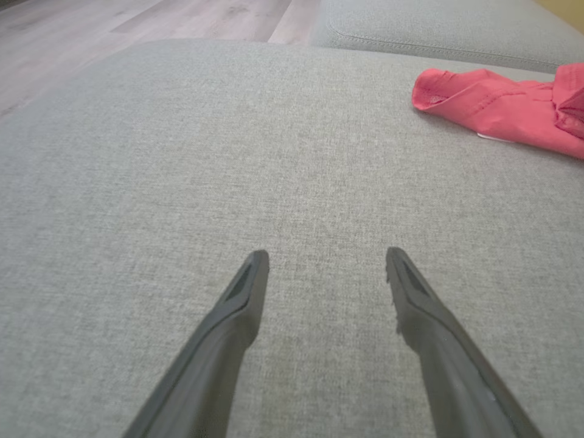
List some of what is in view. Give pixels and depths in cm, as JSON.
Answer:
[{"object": "garment", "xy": [514, 115], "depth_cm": 17.7}]

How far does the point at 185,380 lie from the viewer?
0.062 metres

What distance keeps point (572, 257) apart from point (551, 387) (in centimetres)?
6.6

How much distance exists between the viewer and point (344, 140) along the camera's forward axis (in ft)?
0.614

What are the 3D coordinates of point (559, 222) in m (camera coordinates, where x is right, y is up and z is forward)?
(0.139, -0.001, 0.137)

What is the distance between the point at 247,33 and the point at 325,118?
1.511 meters

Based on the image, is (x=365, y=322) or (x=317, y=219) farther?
(x=317, y=219)

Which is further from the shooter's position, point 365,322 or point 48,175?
point 48,175

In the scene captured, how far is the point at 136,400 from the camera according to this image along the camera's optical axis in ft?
0.338

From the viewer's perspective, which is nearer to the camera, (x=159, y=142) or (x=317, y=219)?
(x=317, y=219)

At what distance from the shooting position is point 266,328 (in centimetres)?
11.4

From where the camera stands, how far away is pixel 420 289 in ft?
0.263

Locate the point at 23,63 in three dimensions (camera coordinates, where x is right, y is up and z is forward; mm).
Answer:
(-1014, 588, 1202)

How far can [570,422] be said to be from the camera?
8.7 cm

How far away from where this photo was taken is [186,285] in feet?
0.419

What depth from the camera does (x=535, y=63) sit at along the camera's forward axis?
441 millimetres

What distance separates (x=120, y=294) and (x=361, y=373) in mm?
101

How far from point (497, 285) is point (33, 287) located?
0.199m
